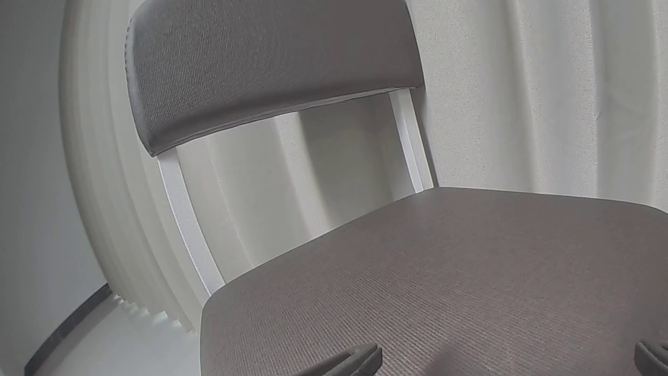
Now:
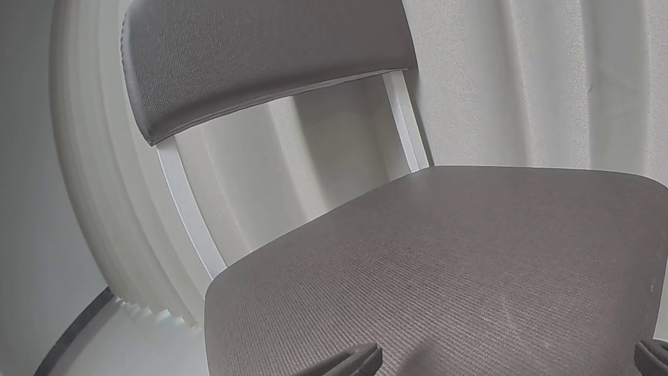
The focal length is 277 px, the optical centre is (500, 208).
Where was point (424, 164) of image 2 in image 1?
[429, 185]
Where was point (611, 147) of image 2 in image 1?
[619, 173]
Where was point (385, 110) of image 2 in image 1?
[391, 128]
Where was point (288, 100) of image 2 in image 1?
[293, 115]
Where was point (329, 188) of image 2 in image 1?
[333, 206]
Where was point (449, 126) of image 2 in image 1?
[455, 147]
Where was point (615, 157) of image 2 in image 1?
[623, 184]
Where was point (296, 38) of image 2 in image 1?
[302, 54]
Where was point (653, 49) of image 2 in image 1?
[663, 73]
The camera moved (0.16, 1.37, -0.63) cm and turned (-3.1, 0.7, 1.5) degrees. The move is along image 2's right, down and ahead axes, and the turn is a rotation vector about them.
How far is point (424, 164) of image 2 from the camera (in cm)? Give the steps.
Match in image 1: (429, 185)
Lens distortion: small
Corrected for the turn = (429, 185) rotated by (3.1, -0.7, -1.5) degrees = (424, 172)
Disparity in y = 172 - 164 = 8 px, too small to triangulate
Estimated depth ≈ 47.0 cm
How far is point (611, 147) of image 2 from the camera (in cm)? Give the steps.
Match in image 1: (619, 173)
Lens distortion: too large to triangulate
Estimated depth ≈ 35.9 cm
